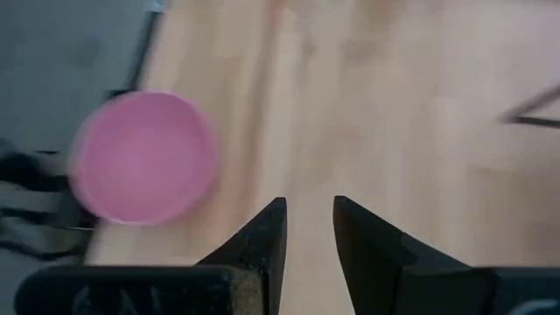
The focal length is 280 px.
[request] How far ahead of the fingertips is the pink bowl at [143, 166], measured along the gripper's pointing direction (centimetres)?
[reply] 23.3 cm.
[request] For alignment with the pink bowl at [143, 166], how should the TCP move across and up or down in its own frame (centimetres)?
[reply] Left 18.5 cm and down 7.7 cm.
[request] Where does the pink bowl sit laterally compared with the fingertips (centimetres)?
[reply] Left 18.5 cm.
